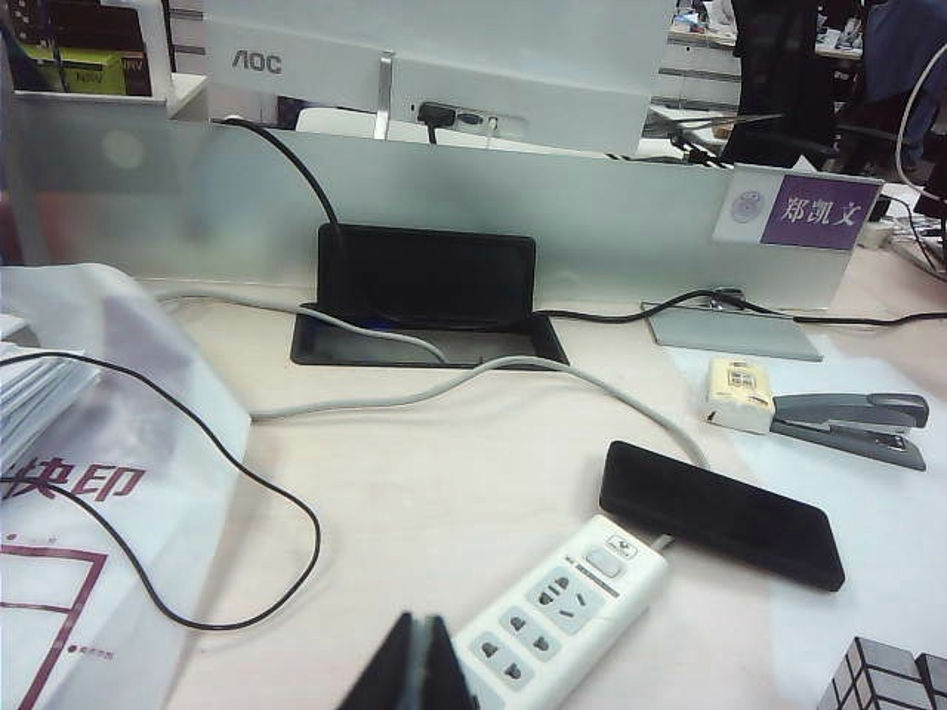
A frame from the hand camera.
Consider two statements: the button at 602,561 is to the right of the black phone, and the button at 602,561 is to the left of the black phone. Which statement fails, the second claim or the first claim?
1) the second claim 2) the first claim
2
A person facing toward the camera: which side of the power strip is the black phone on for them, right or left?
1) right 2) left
2
